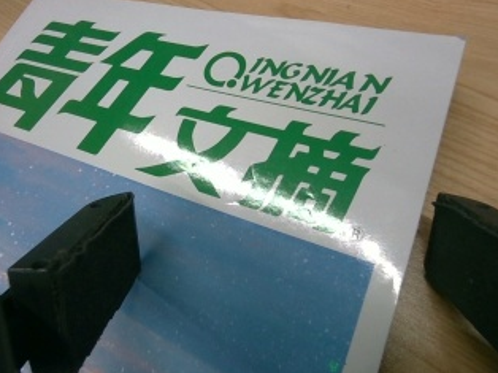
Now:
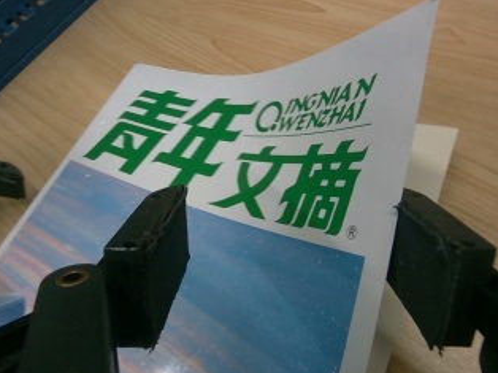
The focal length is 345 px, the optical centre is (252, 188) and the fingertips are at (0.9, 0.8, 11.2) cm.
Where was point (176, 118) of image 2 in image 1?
[92, 55]
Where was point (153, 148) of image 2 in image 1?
[59, 95]
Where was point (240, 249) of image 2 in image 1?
[182, 234]
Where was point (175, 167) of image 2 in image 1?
[88, 120]
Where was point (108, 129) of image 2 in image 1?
[3, 73]
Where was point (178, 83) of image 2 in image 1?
[96, 11]
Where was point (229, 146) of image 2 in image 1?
[164, 96]
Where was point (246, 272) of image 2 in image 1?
[192, 264]
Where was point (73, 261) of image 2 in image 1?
out of view
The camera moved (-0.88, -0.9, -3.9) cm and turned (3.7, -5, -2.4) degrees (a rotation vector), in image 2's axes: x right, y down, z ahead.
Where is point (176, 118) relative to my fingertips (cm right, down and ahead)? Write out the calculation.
Match in image 1: (92, 55)
Lens distortion: small
Without the rotation = (92, 55) rotated by (-3.7, 5, 2.4) degrees = (135, 79)
Parallax in x = 135 − 176 = -41 px
Pixels from centre = 135 − 252 = -117 px
Depth = (focal length × move right − pixels from centre × move ahead) ÷ parallax = (345 × (-0.88) − (-117) × (-3.9)) ÷ (-41) = (-303.6 − 456.3) ÷ (-41) = -759.9 ÷ (-41) = 18.5 cm
Right of the camera = (x − centre x) × depth ÷ focal length = (176 − 252) × 18.5 ÷ 345 = -4.1 cm
Down from the camera = (y − centre y) × depth ÷ focal length = (118 − 188) × 18.5 ÷ 345 = -3.8 cm
From the fingertips = (right, down, depth) − fingertips = (-4.1, -3.8, 18.5) − (0.9, 0.8, 11.2) = (-5.0, -4.6, 7.3) cm
Between the fingers? no
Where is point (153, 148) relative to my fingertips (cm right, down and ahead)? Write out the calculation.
Match in image 1: (59, 95)
Lens distortion: small
Without the rotation = (59, 95) rotated by (-3.7, 5, 2.4) degrees = (103, 115)
Parallax in x = 103 − 153 = -50 px
Pixels from centre = 103 − 252 = -149 px
Depth = (focal length × move right − pixels from centre × move ahead) ÷ parallax = (345 × (-0.88) − (-149) × (-3.9)) ÷ (-50) = (-303.6 − 581.1) ÷ (-50) = -884.7 ÷ (-50) = 17.7 cm
Right of the camera = (x − centre x) × depth ÷ focal length = (153 − 252) × 17.7 ÷ 345 = -5.1 cm
Down from the camera = (y − centre y) × depth ÷ focal length = (148 − 188) × 17.7 ÷ 345 = -2.1 cm
From the fingertips = (right, down, depth) − fingertips = (-5.1, -2.1, 17.7) − (0.9, 0.8, 11.2) = (-6.0, -2.9, 6.5) cm
Between the fingers? no
